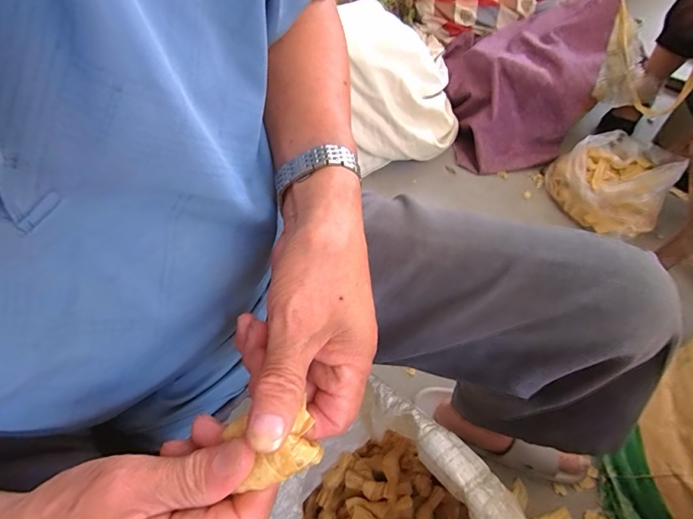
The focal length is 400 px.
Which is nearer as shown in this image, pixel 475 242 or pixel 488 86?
pixel 475 242

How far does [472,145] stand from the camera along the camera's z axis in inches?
41.09

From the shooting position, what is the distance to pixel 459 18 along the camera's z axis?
1.341 metres

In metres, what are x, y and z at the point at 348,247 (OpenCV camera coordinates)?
(0.001, -0.007, 0.218)

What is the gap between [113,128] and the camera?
164mm

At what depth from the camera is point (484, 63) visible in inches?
41.71

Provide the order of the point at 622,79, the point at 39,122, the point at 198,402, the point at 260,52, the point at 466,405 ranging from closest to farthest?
1. the point at 39,122
2. the point at 260,52
3. the point at 198,402
4. the point at 466,405
5. the point at 622,79

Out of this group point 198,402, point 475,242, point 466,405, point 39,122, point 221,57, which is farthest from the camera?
point 466,405

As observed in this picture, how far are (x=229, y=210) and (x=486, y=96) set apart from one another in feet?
3.276

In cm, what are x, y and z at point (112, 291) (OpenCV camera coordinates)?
(-12.2, 1.6, 20.7)

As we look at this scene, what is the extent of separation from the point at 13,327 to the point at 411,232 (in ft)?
0.886

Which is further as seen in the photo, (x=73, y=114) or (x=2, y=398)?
(x=2, y=398)

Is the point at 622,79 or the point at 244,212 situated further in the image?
the point at 622,79

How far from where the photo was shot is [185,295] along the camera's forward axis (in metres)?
0.240

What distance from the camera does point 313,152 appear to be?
0.246m

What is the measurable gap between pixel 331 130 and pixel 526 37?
3.767 feet

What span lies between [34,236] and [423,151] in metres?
0.908

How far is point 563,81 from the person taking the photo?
0.977 meters

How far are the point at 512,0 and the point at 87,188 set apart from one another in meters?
1.653

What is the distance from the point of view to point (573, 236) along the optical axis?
32.3 cm

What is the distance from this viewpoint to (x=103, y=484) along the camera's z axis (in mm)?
175

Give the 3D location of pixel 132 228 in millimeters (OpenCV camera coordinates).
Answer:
(-109, -16, 201)

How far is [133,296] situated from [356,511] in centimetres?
42.1
